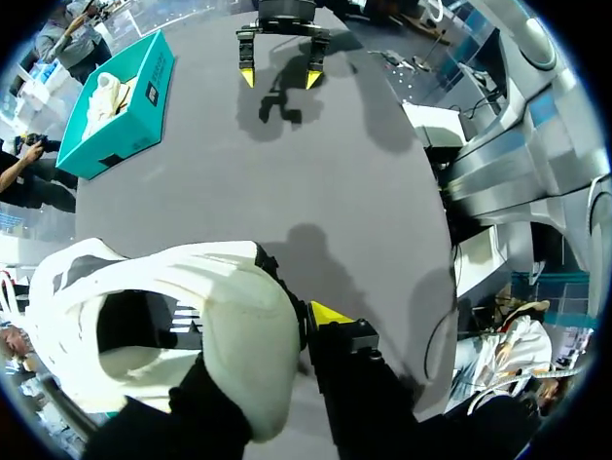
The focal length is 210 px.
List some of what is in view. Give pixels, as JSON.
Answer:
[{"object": "white shoe", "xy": [190, 316]}]

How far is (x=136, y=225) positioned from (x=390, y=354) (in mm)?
617

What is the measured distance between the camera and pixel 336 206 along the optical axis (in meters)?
0.383

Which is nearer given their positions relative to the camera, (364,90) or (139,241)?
(139,241)

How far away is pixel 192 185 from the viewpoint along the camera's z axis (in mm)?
357

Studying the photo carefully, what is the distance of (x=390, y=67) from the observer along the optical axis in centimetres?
136.0

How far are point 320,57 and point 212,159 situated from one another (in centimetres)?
27.8

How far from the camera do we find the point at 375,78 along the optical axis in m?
0.433

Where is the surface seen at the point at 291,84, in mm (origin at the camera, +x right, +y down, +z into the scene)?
(-32, -349, 404)

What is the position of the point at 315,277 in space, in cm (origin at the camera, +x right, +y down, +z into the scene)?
(1.8, 8.5, 36.5)

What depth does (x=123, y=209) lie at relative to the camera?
13.04 inches

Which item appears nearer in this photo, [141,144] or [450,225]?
[141,144]

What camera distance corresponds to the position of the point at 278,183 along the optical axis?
0.376 m

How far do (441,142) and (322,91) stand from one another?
0.613 m

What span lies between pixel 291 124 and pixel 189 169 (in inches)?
9.15

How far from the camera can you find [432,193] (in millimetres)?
410

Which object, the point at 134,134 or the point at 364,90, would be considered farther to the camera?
the point at 364,90

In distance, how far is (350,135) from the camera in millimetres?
403
